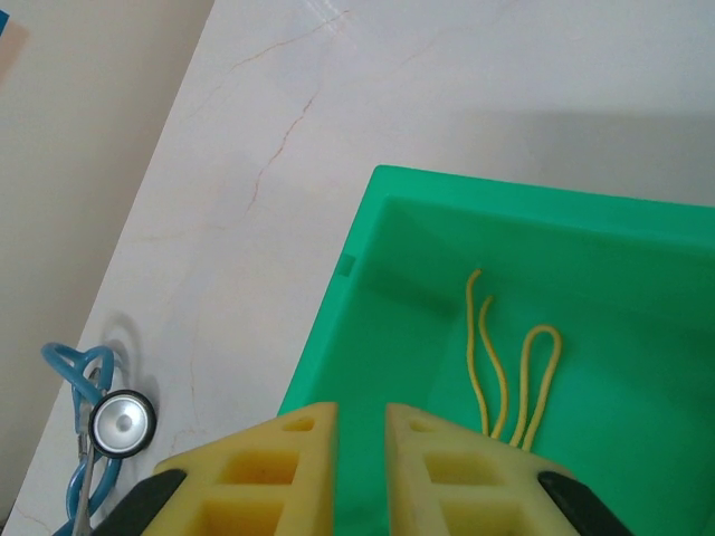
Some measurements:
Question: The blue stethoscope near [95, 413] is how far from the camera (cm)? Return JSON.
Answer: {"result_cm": 30.3}

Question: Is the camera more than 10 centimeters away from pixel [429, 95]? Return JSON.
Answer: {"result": true}

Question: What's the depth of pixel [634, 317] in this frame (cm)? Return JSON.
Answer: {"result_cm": 15.3}

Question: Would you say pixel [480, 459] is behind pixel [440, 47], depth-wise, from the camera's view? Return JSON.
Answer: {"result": false}

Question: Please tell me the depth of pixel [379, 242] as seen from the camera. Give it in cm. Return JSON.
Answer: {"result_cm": 13.9}

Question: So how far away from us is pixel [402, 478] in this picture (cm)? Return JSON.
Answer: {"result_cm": 6.3}

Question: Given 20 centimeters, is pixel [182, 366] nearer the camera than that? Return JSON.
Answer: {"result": false}

